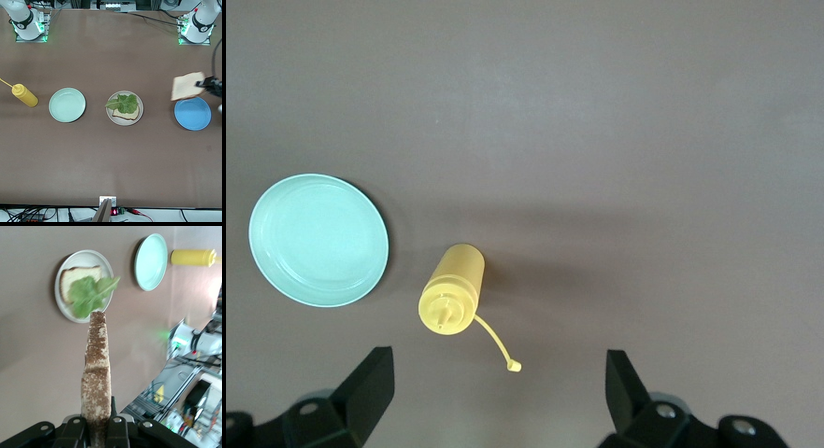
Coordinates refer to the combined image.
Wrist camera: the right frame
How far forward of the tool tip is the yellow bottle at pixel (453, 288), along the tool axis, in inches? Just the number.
8.6
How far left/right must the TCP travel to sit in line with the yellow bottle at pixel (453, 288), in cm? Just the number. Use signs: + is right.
-6.5
